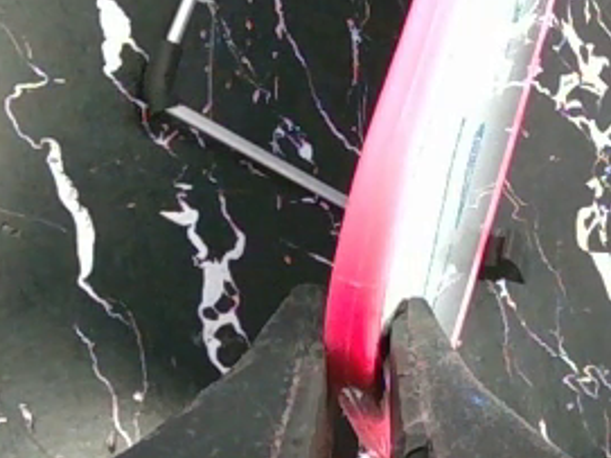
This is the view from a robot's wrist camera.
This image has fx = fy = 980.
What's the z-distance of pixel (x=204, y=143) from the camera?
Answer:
It's 0.360 metres away.
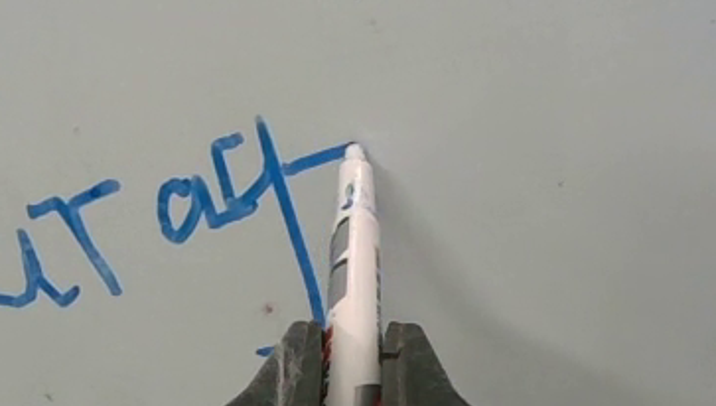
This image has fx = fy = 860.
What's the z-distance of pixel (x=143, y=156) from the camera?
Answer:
It's 0.206 metres away.
